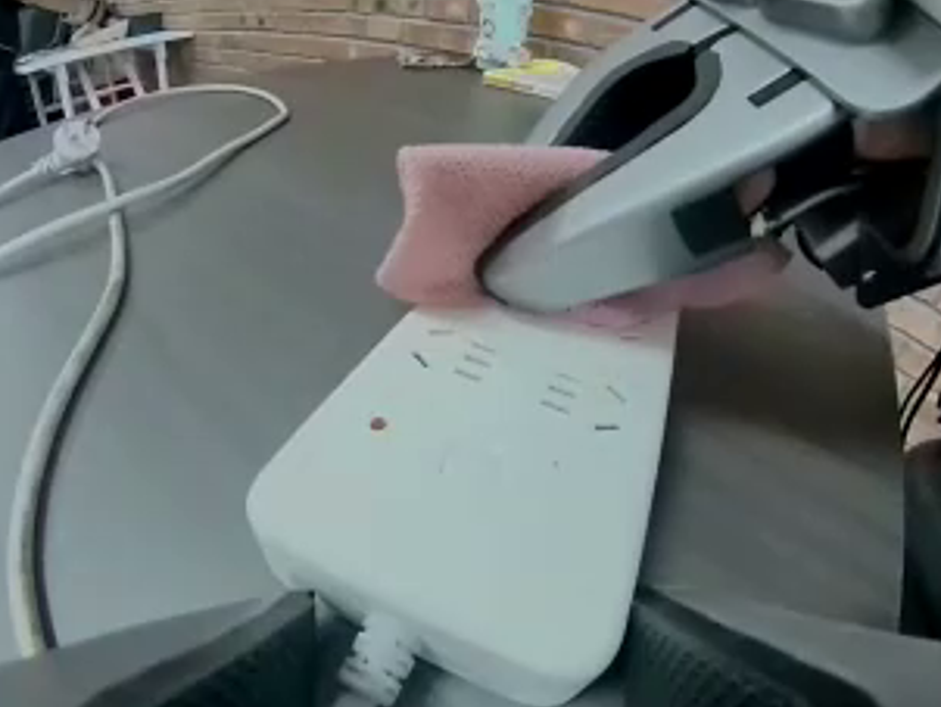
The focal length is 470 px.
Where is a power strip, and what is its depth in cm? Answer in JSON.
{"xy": [459, 499], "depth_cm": 9.9}
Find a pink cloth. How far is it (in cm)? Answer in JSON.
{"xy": [459, 194], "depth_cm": 12.1}
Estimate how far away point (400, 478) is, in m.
0.101
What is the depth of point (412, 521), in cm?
9.4
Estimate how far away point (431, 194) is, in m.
0.117
